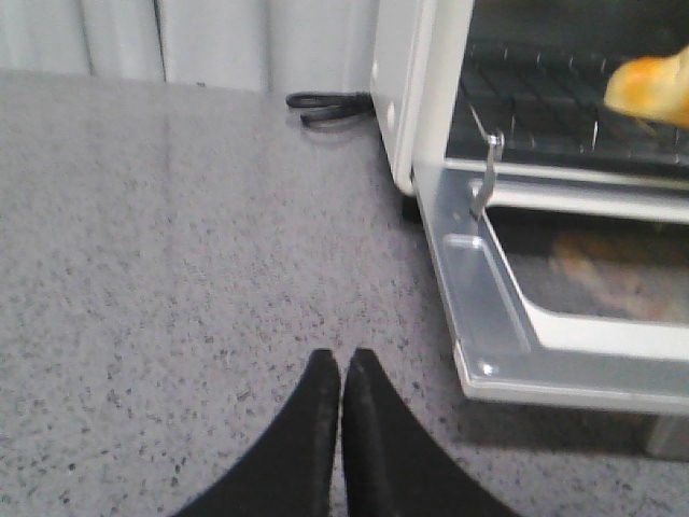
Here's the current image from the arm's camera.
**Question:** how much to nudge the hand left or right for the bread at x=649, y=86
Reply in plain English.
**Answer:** The horizontal offset in the image from the tool tip to the bread at x=649, y=86 is 160mm to the right.

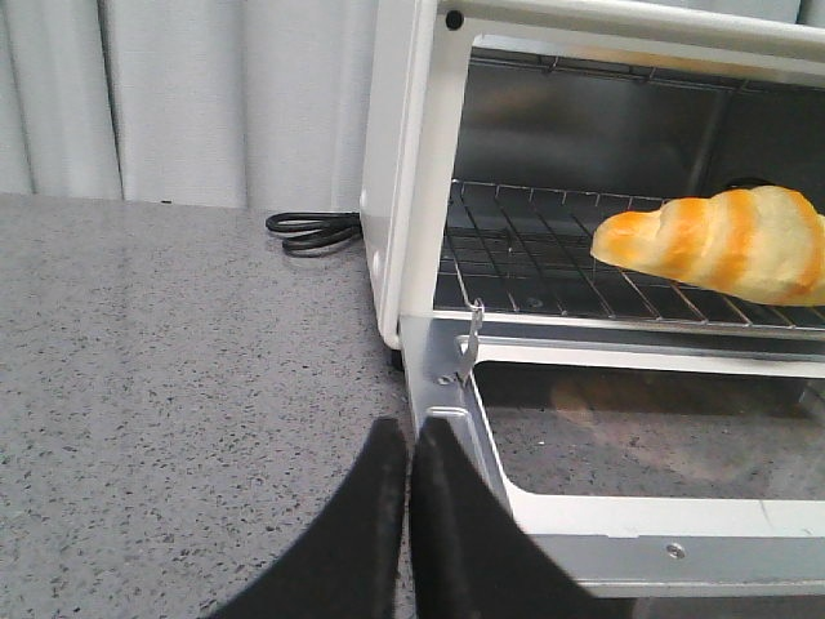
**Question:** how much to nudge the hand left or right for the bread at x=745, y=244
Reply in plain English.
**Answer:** The horizontal offset in the image from the tool tip to the bread at x=745, y=244 is 163mm to the right.

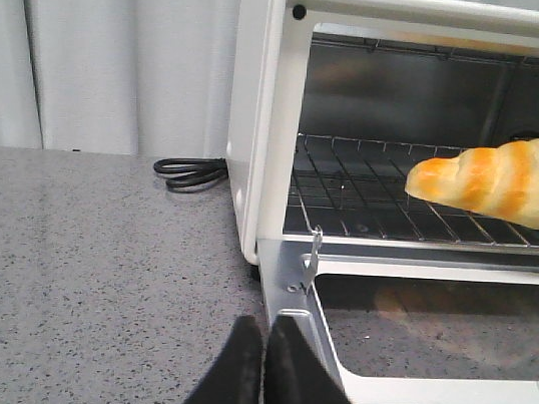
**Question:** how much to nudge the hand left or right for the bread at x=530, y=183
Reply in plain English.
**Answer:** The horizontal offset in the image from the tool tip to the bread at x=530, y=183 is 166mm to the right.

